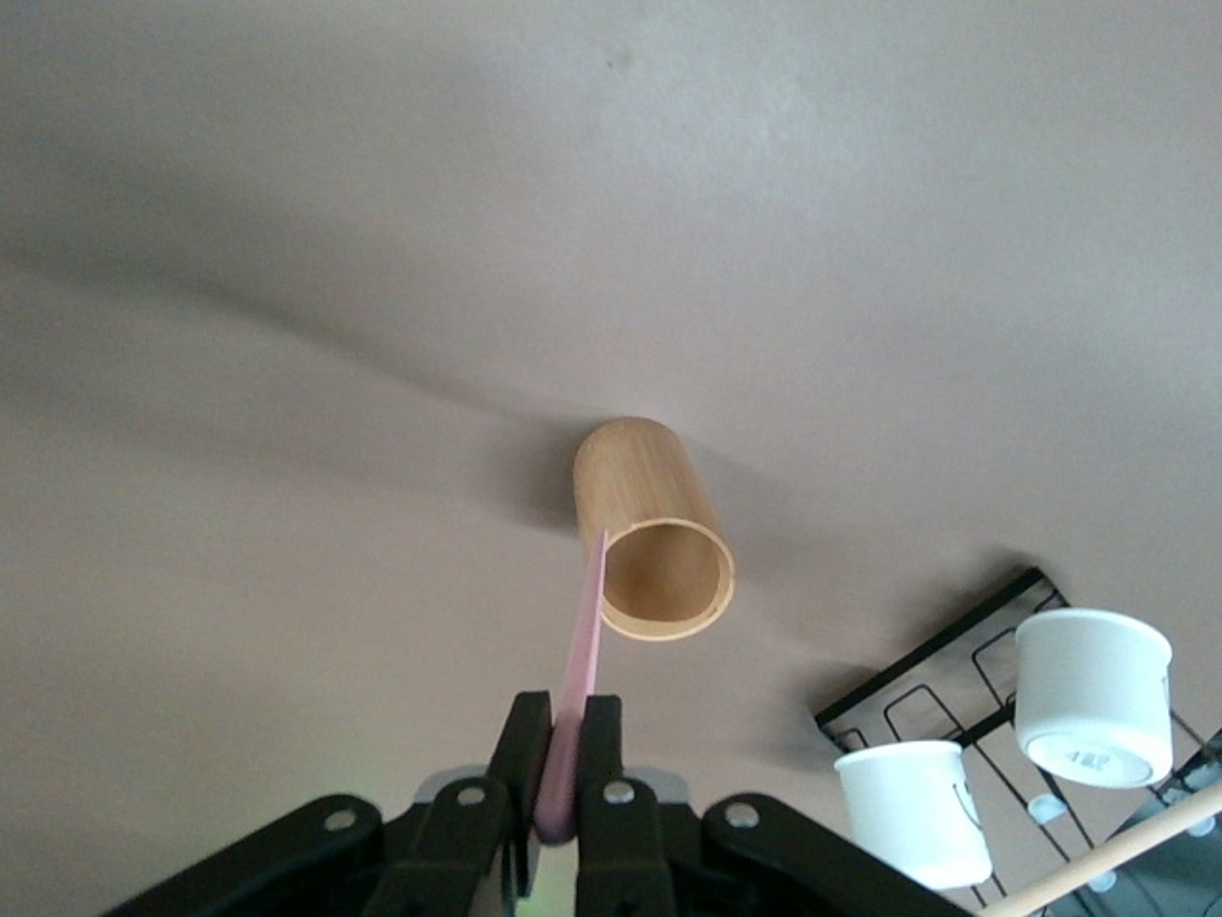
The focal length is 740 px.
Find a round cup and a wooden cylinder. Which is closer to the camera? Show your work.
Round cup: pixel (1093, 698), depth ≈ 45.9 cm
Wooden cylinder: pixel (638, 488), depth ≈ 40.4 cm
Compare the depths: 40.4 < 45.9
Closer: wooden cylinder
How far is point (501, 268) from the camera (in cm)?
42.6
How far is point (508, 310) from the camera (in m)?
0.438
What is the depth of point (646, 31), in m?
0.376
